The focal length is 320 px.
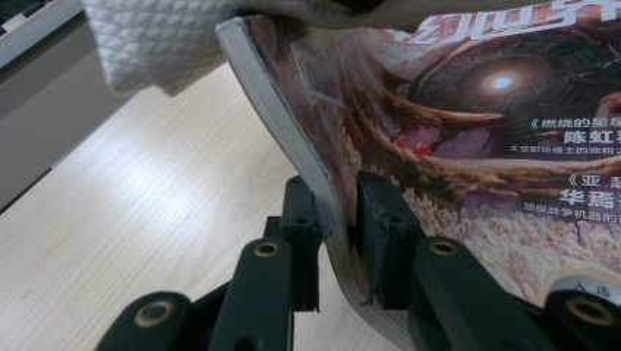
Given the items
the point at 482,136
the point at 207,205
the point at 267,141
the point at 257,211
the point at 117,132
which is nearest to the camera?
the point at 482,136

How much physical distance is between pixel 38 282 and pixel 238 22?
317 millimetres

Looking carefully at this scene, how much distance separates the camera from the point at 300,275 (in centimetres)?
7.5

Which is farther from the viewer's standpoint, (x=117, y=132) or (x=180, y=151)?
(x=117, y=132)

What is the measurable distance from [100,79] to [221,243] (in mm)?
1639

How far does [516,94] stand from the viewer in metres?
0.168

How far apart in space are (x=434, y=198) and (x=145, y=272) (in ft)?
0.639

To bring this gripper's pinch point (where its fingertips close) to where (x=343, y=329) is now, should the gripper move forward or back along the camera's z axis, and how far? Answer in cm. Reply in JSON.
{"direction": "forward", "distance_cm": 3.0}

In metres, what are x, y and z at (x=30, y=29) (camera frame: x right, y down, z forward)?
(-1.112, -0.579, 1.254)

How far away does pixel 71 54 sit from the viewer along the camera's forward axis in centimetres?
137.1

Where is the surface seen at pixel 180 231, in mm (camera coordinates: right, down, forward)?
(-94, 41, 231)

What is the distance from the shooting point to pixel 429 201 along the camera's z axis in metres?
0.149

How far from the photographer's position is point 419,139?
0.175m

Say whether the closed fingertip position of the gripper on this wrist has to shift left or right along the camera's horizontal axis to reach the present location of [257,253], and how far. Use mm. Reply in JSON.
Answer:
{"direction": "left", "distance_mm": 21}

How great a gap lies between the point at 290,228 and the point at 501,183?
107 millimetres

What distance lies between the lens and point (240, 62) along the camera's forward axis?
68 mm

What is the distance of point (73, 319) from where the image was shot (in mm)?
221

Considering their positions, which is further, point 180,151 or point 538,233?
point 180,151

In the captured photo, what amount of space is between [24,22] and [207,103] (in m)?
1.557

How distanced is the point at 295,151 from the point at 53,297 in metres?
0.277

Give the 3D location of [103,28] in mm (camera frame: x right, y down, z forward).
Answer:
(-53, -37, 80)

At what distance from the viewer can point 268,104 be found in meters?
0.073

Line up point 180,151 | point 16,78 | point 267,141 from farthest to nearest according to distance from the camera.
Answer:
point 16,78
point 180,151
point 267,141

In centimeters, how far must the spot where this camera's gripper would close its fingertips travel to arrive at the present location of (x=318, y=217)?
3.1

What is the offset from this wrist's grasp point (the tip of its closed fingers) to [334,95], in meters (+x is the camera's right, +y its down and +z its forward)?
(-0.001, -0.037, 0.003)

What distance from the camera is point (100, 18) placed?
0.079 meters

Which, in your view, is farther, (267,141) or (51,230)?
(51,230)
